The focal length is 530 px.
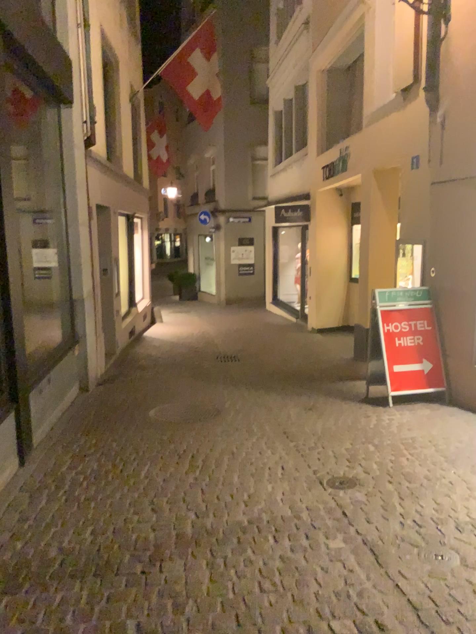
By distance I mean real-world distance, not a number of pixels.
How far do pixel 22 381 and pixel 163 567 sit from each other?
1825 millimetres

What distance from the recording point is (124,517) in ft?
10.2

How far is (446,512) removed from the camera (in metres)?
3.09

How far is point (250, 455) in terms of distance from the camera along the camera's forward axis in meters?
4.11

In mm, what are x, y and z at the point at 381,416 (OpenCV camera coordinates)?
(1353, 991, 4953)

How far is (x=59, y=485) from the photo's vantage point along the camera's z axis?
3.55 m

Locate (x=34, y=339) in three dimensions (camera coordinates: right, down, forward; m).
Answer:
(-1.78, 0.26, 4.67)

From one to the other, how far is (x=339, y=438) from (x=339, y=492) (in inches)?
41.3

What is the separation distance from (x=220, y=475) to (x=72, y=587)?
1.46 meters

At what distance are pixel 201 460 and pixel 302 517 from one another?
1.12 metres

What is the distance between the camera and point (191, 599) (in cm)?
235

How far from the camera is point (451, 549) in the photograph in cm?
273

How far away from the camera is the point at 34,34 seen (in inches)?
167

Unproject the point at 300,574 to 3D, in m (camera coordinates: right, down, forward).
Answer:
(0.30, 1.27, 2.54)

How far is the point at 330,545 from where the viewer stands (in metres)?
2.79

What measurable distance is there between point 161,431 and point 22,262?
186cm

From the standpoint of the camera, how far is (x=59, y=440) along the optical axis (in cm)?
435
